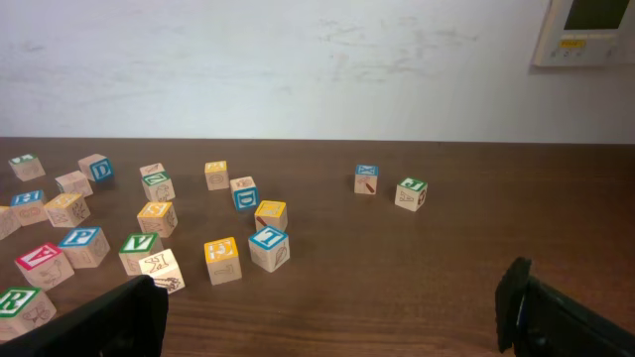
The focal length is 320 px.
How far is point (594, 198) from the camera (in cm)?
44.7
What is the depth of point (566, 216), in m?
0.411
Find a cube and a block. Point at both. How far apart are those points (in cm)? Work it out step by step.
Cube: pixel (221, 251), depth ≈ 31.7 cm
Block: pixel (270, 251), depth ≈ 31.9 cm
Gap across the image ≈ 4.8 cm
Depth gap = 31.9 - 31.7 = 0.2 cm
Total distance = sqrt(gap across the image^2 + depth gap^2) = sqrt(4.8^2 + 0.2^2) = 4.8 cm
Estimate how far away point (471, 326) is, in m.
0.275
